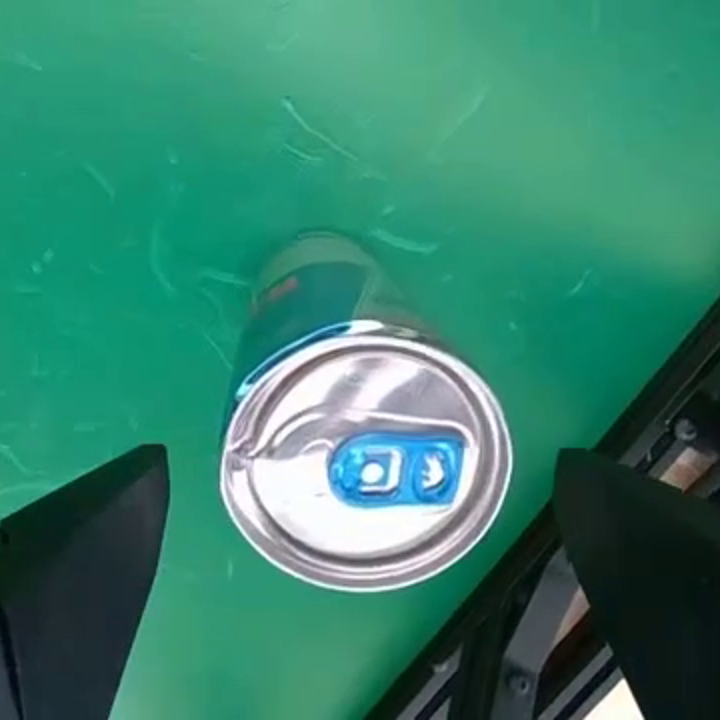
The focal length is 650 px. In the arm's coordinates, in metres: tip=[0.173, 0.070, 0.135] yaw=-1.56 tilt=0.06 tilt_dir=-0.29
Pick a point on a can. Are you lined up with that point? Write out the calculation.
Can: pixel (367, 437)
Going straight down, the gripper lands at: (354, 418)
Error right in the picture ≈ 0.002 m
Error up in the picture ≈ -0.004 m
Picture right, in the arm's axes = (cos(yaw), sin(yaw)) = (cos(-1.56), sin(-1.56)) = (0.011, -1.000)
Picture up, in the arm's axes = (-sin(yaw), cos(yaw)) = (1.000, 0.011)
Move = error right * picture right + error up * picture up = 0.002 * (0.011, -1.000) + (-0.004) * (1.000, 0.011) = (-0.004, -0.002) m
New position = tip + move = (0.173, 0.070) + (-0.004, -0.002) = (0.169, 0.068) m
Distance to move = sqrt((-0.004)^2 + (-0.002)^2) = 0.004 m
Lined up (within 0.02 m)? 0.004 < 0.02, so yes
